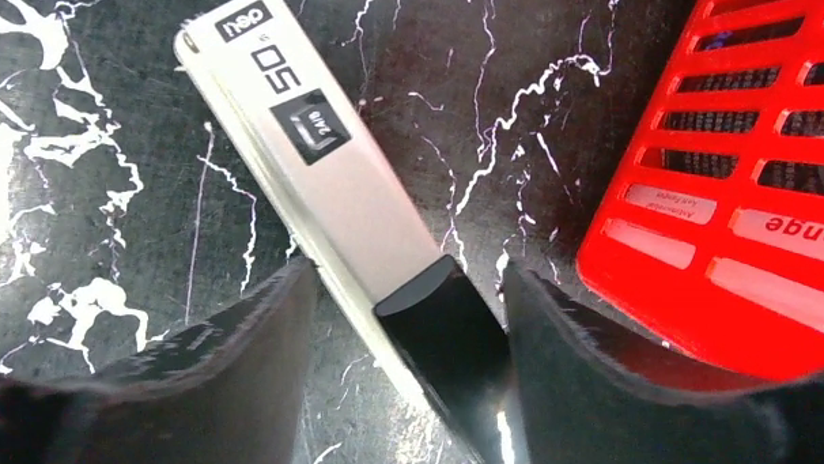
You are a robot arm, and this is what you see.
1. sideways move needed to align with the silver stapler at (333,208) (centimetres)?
1.8 centimetres left.
